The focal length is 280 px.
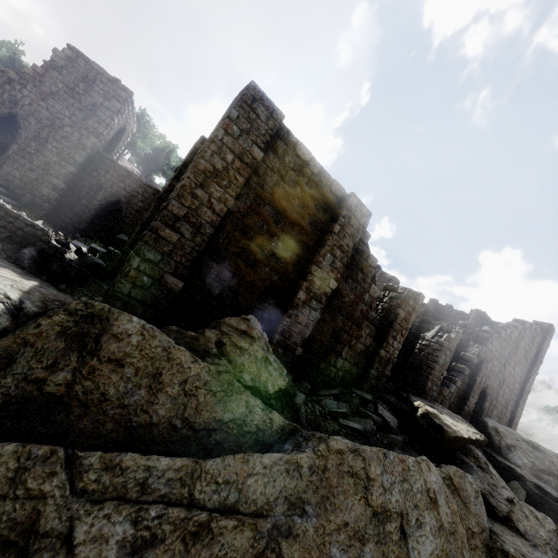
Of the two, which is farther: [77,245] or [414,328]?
[414,328]

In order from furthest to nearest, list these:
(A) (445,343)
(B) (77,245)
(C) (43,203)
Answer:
1. (C) (43,203)
2. (A) (445,343)
3. (B) (77,245)

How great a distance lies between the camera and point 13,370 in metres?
4.28

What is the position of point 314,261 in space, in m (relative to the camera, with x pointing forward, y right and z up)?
(9.48, 1.20, 0.58)

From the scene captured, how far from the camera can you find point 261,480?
15.9 ft

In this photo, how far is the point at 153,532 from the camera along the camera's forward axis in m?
3.78

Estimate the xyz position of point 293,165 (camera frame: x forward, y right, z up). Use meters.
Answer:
(8.90, 0.46, 3.63)

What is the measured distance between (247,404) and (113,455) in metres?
2.53

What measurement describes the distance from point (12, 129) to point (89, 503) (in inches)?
1069

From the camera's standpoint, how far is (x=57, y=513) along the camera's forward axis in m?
3.44

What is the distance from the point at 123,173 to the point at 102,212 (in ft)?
14.7

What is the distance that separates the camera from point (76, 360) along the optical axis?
4.61 metres

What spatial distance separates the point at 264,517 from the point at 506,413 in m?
26.2

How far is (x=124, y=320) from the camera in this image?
5.21m

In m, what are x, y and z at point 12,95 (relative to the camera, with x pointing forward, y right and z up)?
(16.91, -16.14, 11.12)

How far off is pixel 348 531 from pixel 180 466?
3357 mm

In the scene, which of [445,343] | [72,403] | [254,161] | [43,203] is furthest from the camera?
[43,203]

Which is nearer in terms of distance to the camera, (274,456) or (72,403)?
(72,403)

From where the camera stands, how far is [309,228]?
9.52 meters

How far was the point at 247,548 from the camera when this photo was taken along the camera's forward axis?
14.1ft

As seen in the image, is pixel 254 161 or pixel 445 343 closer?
pixel 254 161

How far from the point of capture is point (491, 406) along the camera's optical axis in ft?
66.7

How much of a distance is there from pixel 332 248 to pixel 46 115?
20.6 meters
